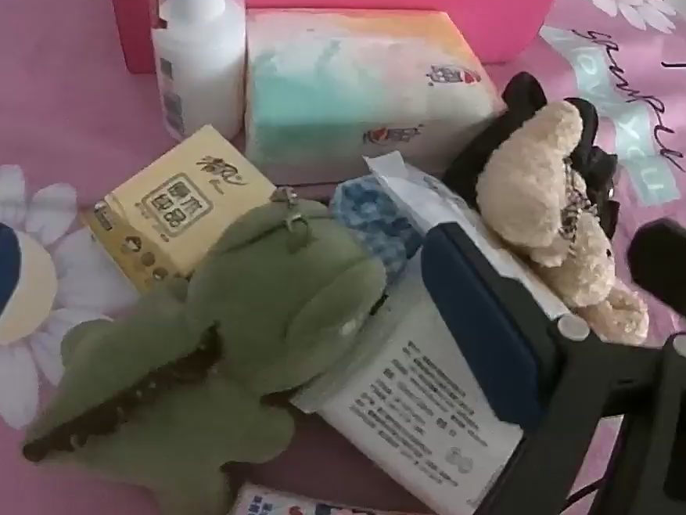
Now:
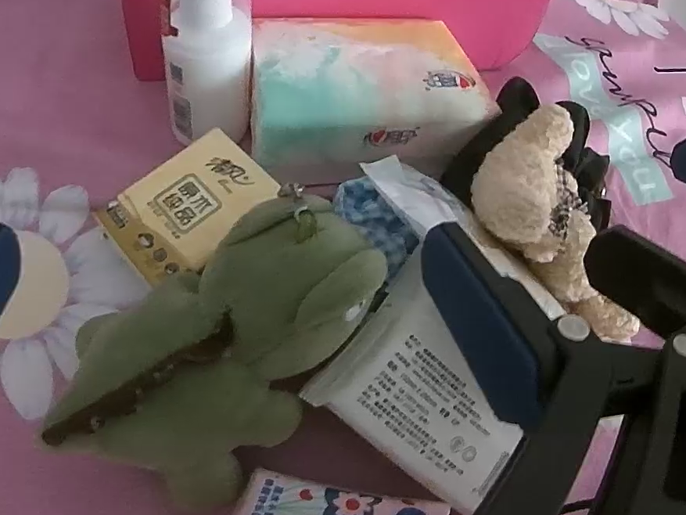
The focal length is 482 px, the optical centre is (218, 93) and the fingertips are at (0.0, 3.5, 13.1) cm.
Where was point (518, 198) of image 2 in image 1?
[529, 199]
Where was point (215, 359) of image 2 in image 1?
[202, 376]
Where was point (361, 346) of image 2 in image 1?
[357, 353]
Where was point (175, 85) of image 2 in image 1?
[165, 80]
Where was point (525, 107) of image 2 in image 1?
[532, 104]
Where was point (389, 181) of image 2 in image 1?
[395, 177]
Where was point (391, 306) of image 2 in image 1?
[390, 310]
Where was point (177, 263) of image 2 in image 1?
[166, 268]
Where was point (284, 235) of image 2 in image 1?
[276, 244]
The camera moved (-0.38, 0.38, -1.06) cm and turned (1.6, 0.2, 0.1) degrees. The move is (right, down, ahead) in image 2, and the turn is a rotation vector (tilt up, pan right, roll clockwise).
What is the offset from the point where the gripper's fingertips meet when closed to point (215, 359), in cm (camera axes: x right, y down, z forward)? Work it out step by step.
In image 1: (202, 376)
Lens distortion: too large to triangulate
Depth by eye ≈ 13.1 cm
Right of the camera ≈ -0.1 cm
Down from the camera ≈ 8.1 cm
From the fingertips = (right, down, depth) - fingertips = (-0.1, 8.1, 13.1) - (0.0, 3.5, 13.1) = (-0.1, 4.6, 0.0) cm
Between the fingers? no
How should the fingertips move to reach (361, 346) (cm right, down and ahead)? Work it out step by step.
In image 1: (357, 353)
Lens distortion: too large to triangulate
Depth by eye ≈ 14.9 cm
Right of the camera ≈ 5.1 cm
Down from the camera ≈ 9.0 cm
From the fingertips = (right, down, depth) - fingertips = (5.1, 9.0, 14.9) - (0.0, 3.5, 13.1) = (5.1, 5.5, 1.8) cm
Between the fingers? no
